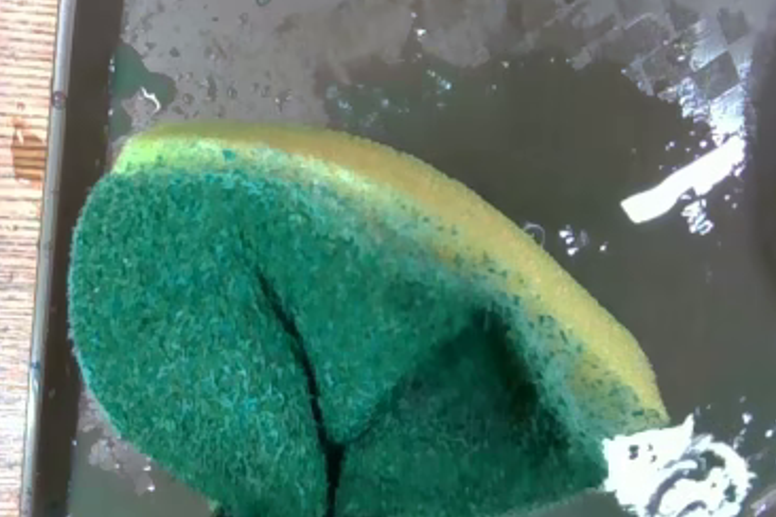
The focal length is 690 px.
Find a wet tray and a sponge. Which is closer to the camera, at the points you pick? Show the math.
Wet tray: pixel (475, 49), depth ≈ 19.2 cm
Sponge: pixel (325, 365), depth ≈ 7.7 cm
Compare the depths: 7.7 < 19.2
Closer to the camera: sponge
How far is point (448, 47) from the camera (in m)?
0.191
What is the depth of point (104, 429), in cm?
22.3
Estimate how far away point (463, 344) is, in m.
0.076
